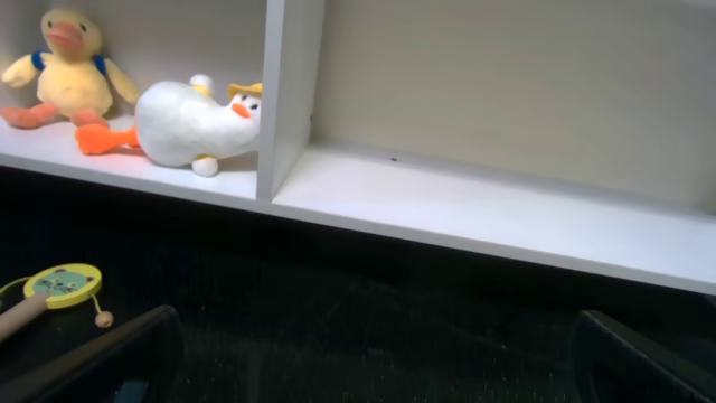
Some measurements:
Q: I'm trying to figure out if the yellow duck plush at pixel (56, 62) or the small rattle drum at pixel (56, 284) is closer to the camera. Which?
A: The small rattle drum
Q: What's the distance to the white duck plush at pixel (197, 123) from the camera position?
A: 0.312 m
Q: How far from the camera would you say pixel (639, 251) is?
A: 0.351 m
